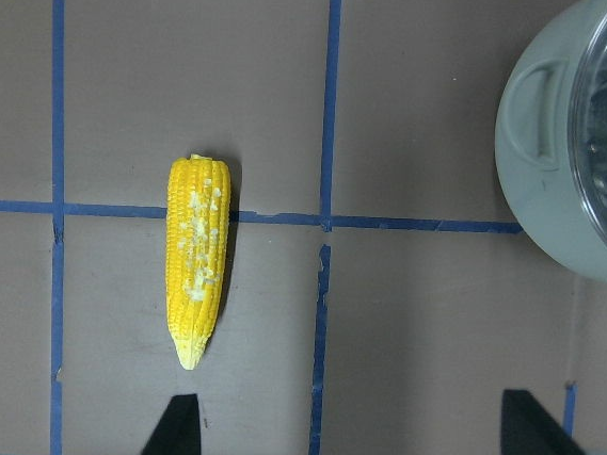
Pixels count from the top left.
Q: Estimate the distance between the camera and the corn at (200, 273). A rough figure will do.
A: roughly 40 cm
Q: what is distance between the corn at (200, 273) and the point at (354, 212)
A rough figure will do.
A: roughly 15 cm
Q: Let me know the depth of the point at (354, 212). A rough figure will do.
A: roughly 45 cm
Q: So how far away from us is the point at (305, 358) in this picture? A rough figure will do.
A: roughly 46 cm
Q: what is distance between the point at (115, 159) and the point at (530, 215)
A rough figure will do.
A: roughly 35 cm
